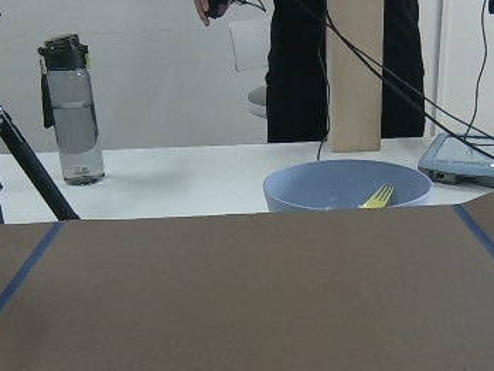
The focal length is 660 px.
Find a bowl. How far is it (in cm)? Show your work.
Pixel: (316, 184)
Endpoints: (263, 187), (430, 181)
Size in the image = √((430 − 263)² + (187 − 181)²) = 167 px
Physical size ≈ 19.7 cm
Depth = focal length × physical size / size in the image = 660 × 19.7 / 167 = 77.9 cm
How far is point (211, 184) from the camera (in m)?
1.079
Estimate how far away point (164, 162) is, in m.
1.202
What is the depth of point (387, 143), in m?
1.286
